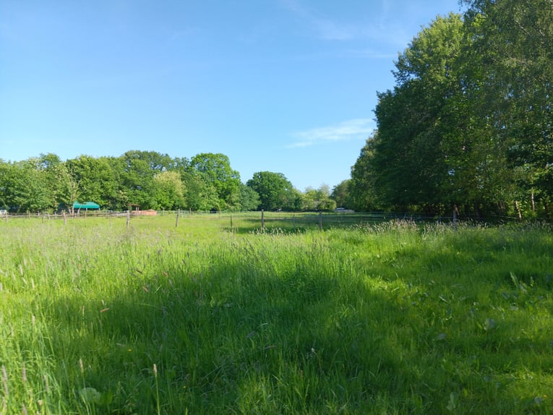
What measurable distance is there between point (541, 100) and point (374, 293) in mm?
14608

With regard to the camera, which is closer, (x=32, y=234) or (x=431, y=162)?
(x=32, y=234)

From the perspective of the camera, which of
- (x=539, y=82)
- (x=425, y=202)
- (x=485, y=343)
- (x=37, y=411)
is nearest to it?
(x=37, y=411)

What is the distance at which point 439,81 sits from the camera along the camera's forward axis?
2061 centimetres

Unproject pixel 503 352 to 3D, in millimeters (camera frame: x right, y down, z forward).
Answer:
(2154, 1377, 2632)

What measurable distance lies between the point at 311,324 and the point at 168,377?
4.85 feet

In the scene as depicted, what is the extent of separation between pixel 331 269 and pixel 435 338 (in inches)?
79.5

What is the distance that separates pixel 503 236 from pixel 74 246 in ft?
35.4

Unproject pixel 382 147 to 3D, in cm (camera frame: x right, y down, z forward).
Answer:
(977, -558, 2569)

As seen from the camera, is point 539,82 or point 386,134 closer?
point 539,82

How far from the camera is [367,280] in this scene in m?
4.70

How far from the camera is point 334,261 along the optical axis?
5.01 meters

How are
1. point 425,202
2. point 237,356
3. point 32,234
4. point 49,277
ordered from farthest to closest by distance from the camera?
point 425,202 > point 32,234 > point 49,277 > point 237,356

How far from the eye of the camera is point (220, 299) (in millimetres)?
3661

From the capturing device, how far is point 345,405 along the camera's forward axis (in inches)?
72.1

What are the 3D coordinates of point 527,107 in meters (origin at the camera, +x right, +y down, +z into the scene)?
(12.23, -4.88, 13.52)

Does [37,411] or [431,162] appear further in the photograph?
[431,162]

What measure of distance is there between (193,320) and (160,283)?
129cm

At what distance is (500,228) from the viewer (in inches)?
349

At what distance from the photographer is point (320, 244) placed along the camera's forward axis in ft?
19.2

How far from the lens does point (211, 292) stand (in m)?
3.77

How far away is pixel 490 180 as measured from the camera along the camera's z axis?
17.8 metres

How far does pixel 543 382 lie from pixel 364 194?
35.4 metres
